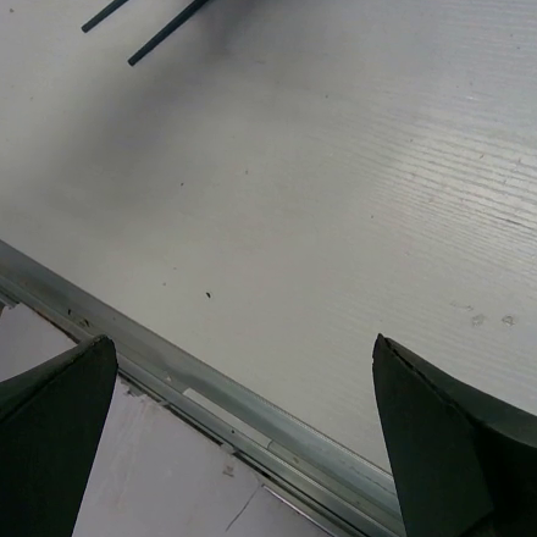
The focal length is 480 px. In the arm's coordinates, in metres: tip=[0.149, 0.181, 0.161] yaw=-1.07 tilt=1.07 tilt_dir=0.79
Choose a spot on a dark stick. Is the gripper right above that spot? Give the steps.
Dark stick: pixel (156, 42)
Where the gripper would land: (370, 348)
Gap right in the image ~ -0.165 m
Gap up in the image ~ 0.238 m
Image right, in the arm's axes = (cos(yaw), sin(yaw)) = (cos(-1.07), sin(-1.07)) = (0.480, -0.877)
Image up, in the arm's axes = (-sin(yaw), cos(yaw)) = (0.877, 0.480)
Move = gap right * image right + gap up * image up = -0.165 * (0.480, -0.877) + 0.238 * (0.877, 0.480) = (0.130, 0.259) m
Goal = tip + move = (0.149, 0.181) + (0.130, 0.259) = (0.279, 0.440) m
Distance to move = sqrt(0.130**2 + 0.259**2) = 0.290 m
Lined up (within 0.02 m)? 0.290 >= 0.02, so no
